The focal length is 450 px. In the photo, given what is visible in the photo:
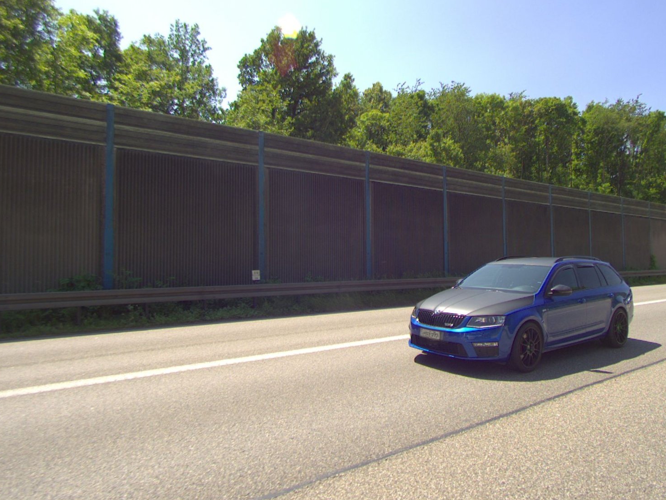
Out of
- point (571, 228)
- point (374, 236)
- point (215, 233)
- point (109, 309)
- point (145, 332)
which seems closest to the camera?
point (145, 332)

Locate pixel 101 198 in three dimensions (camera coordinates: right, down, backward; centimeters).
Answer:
(-554, -117, -1093)

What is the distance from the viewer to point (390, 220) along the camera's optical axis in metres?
16.0

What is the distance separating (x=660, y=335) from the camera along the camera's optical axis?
26.7 feet

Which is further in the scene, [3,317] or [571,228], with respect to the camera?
[571,228]

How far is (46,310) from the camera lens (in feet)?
32.5

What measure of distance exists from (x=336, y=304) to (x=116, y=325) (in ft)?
18.1

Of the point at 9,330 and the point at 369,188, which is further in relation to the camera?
the point at 369,188

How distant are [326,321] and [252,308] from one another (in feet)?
8.35

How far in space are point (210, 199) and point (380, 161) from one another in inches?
253

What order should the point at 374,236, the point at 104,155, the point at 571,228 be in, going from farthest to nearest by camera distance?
the point at 571,228 > the point at 374,236 > the point at 104,155

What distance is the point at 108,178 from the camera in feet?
36.2

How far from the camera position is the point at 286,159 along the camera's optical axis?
45.5ft

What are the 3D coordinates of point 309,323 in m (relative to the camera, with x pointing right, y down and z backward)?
(-0.51, 1.53, -9.72)

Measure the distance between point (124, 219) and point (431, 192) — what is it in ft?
35.9

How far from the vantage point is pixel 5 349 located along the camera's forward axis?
7310 mm

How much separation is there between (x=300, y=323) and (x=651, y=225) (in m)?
28.7

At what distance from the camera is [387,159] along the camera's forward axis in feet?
53.1

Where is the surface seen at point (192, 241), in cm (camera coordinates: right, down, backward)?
(-372, -21, -1209)

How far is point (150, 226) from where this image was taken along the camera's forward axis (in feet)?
37.6

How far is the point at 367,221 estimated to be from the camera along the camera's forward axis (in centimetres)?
1552

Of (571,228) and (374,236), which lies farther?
(571,228)

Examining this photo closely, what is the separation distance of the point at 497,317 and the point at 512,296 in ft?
1.43
